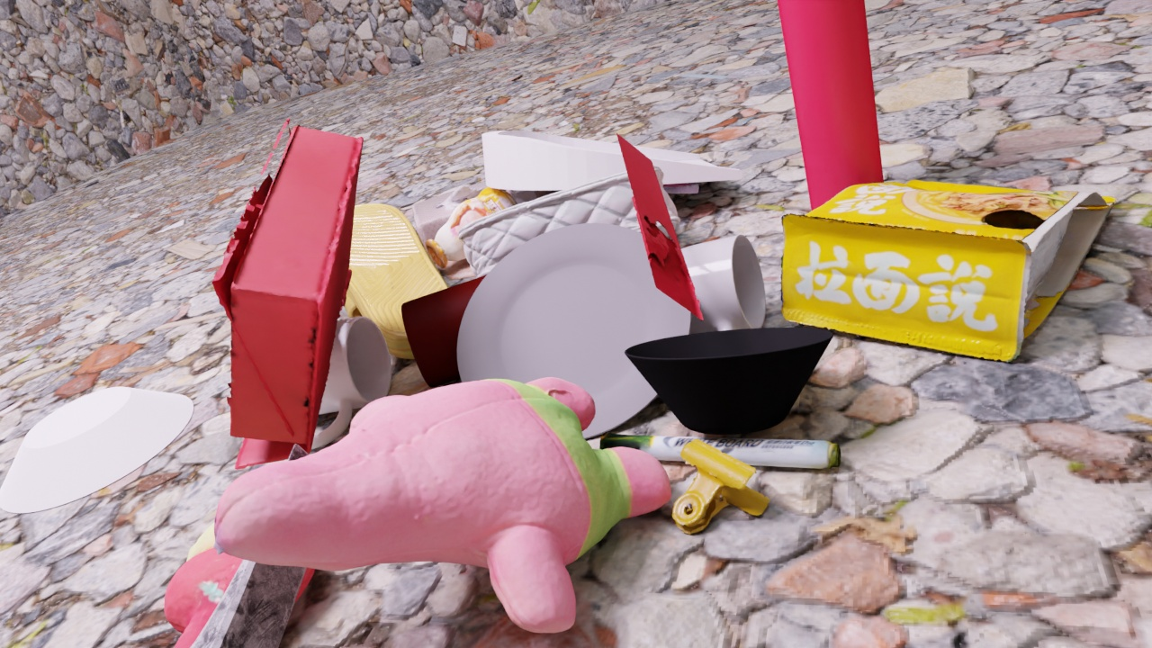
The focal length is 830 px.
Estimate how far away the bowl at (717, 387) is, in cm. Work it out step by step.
Edges: (626, 352), (833, 336)
Real size ≈ 12.7 cm
Size in pixels = √((833 - 626)² + (352 - 336)²) = 208 px
Depth = focal length × real size / size in pixels = 830 × 12.7 / 208 = 50.7 cm
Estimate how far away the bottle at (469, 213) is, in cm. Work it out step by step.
Edges: (505, 190), (437, 267)
Real size ≈ 11.4 cm
Size in pixels = √((505 - 437)² + (267 - 190)²) = 103 px
Depth = focal length × real size / size in pixels = 830 × 11.4 / 103 = 91.9 cm
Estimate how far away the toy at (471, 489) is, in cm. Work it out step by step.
Edges: (216, 546), (668, 483)
Real size ≈ 23.8 cm
Size in pixels = √((668 - 216)² + (546 - 483)²) = 456 px
Depth = focal length × real size / size in pixels = 830 × 23.8 / 456 = 43.3 cm
